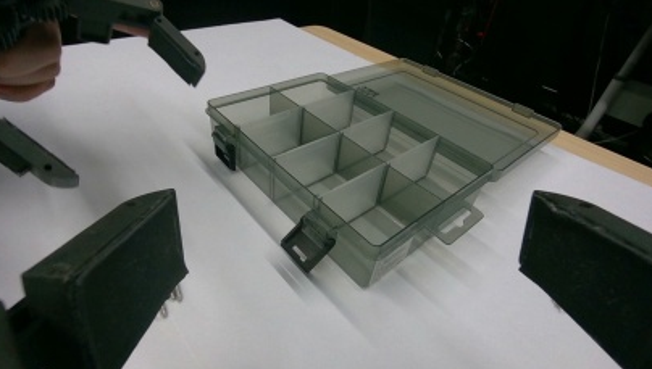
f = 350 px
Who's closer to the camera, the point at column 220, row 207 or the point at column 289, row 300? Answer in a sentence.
Between the point at column 220, row 207 and the point at column 289, row 300, the lens is nearest to the point at column 289, row 300.
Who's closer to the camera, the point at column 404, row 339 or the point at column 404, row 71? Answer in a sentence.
Between the point at column 404, row 339 and the point at column 404, row 71, the lens is nearest to the point at column 404, row 339.
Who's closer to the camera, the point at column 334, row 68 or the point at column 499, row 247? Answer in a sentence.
Between the point at column 334, row 68 and the point at column 499, row 247, the lens is nearest to the point at column 499, row 247.
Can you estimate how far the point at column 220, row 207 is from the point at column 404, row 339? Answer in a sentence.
The segment joining the point at column 404, row 339 and the point at column 220, row 207 has a length of 15.2 cm.
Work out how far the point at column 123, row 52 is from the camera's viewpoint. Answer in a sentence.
The camera sees the point at column 123, row 52 at a depth of 45.2 cm.
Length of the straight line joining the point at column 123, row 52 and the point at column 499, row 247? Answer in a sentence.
The straight-line distance between the point at column 123, row 52 and the point at column 499, row 247 is 49.1 cm.
